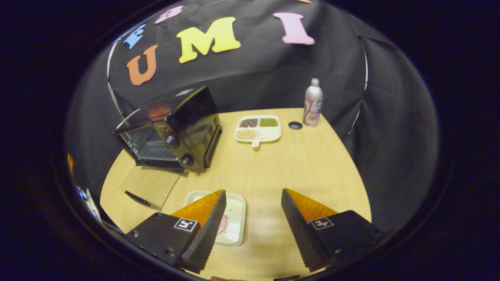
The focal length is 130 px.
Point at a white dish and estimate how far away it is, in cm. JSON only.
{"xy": [235, 223], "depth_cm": 21.3}
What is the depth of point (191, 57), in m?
0.44
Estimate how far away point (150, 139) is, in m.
0.42
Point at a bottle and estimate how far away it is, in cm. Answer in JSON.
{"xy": [313, 102], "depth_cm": 35.0}
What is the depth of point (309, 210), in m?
0.09
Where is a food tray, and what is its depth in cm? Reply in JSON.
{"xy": [266, 134], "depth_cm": 40.9}
